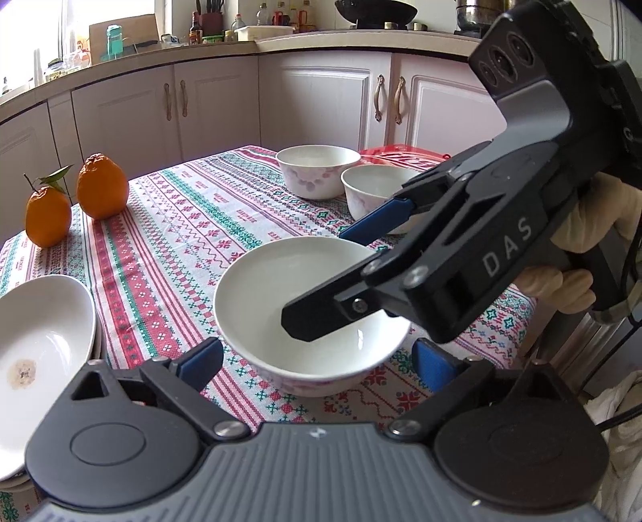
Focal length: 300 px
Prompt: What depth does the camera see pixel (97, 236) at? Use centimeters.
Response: 30.8 cm

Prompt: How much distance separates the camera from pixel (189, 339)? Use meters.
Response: 0.199 m

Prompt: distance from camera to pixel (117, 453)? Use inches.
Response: 1.6 in

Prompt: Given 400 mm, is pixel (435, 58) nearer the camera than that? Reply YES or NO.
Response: NO

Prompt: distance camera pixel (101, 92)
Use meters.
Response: 0.648 m

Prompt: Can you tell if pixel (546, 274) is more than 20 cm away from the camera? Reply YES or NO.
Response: NO

